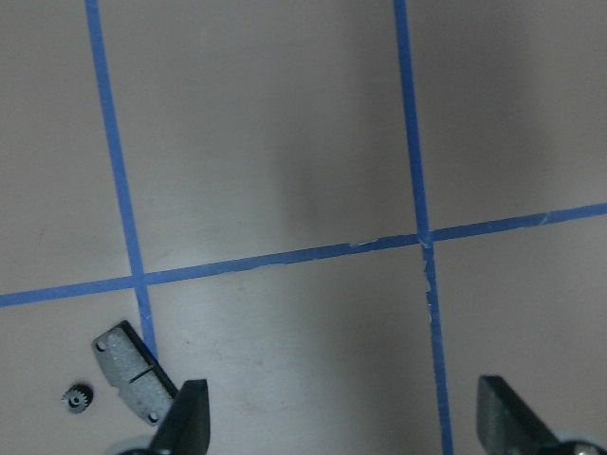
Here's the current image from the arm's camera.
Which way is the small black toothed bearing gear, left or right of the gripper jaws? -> In this image, the small black toothed bearing gear sits on the gripper's left.
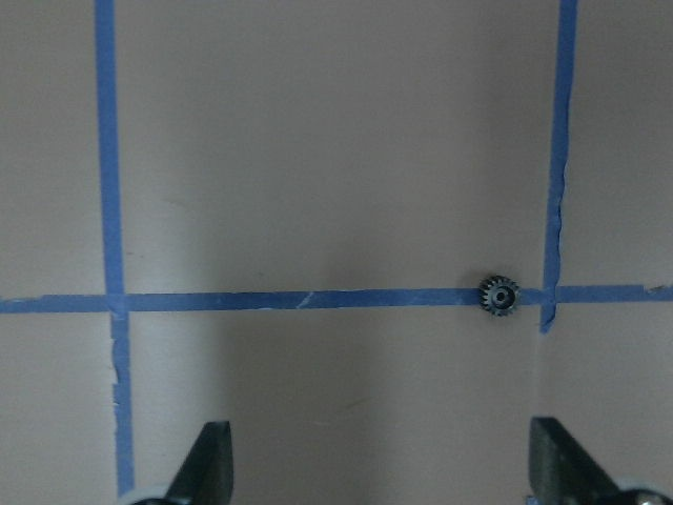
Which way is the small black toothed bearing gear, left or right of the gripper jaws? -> In this image, the small black toothed bearing gear sits on the gripper's right.
